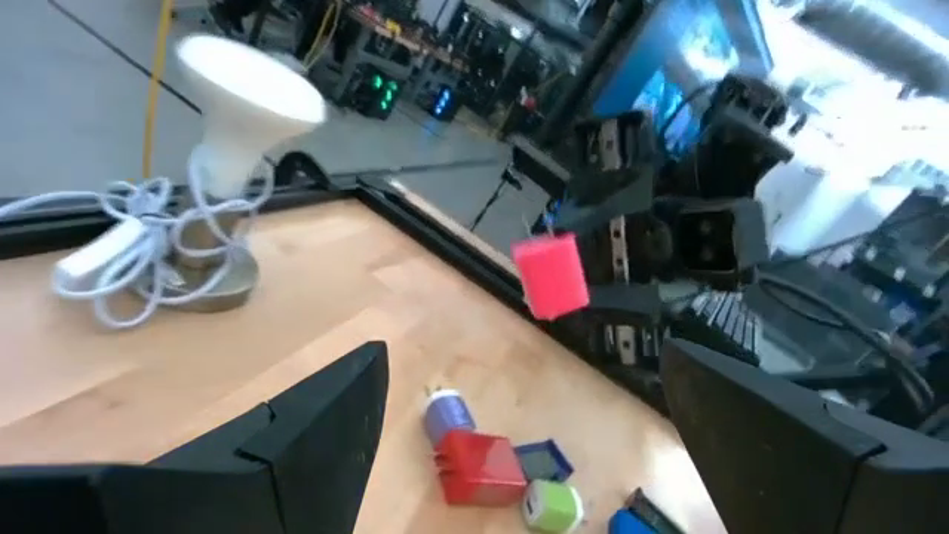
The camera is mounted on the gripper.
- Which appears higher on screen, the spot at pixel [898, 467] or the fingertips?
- the fingertips
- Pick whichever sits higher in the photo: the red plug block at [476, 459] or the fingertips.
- the fingertips
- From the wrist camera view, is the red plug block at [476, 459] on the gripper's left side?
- yes
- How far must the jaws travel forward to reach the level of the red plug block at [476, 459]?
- approx. 17.6 cm
